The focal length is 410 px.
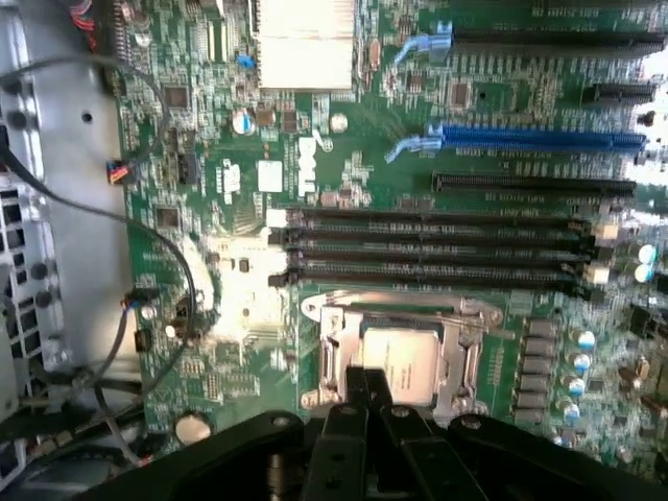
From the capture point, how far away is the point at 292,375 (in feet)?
0.740

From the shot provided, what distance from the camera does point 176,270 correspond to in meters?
0.215

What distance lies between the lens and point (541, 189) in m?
0.184

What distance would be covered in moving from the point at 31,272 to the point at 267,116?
6.26 inches

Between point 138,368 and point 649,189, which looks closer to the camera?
point 649,189

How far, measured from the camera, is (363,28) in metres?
0.182

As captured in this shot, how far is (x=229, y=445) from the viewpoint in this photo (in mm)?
87

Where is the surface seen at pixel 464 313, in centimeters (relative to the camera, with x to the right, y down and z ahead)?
(6.7, 3.0, 20.8)

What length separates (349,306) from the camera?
0.692ft

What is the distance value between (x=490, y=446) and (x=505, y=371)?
14.0 cm

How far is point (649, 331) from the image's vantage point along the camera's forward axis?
19.8 cm

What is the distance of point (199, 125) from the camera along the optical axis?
0.196 metres

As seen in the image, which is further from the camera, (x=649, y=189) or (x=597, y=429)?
(x=597, y=429)

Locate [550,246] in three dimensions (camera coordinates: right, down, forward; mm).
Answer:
(105, -4, 197)

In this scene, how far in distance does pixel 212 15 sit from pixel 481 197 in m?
0.150

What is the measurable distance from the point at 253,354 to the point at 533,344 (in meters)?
0.146
